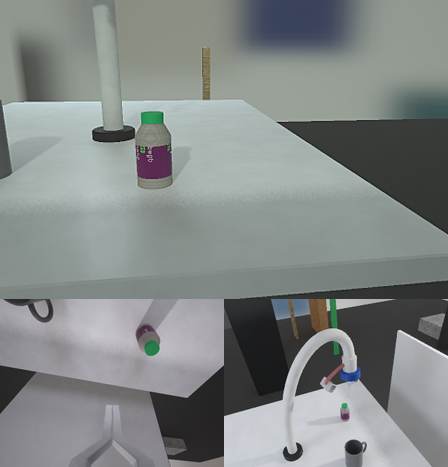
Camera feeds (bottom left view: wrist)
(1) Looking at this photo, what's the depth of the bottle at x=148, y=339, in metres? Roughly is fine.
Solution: Around 0.24 metres.
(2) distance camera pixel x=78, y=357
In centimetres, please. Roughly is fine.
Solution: Around 37 centimetres.
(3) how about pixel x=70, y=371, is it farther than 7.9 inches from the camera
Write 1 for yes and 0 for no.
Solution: 1
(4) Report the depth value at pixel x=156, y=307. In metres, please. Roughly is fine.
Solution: Around 0.26 metres.
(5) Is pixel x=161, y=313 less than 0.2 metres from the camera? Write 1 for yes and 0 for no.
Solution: 0
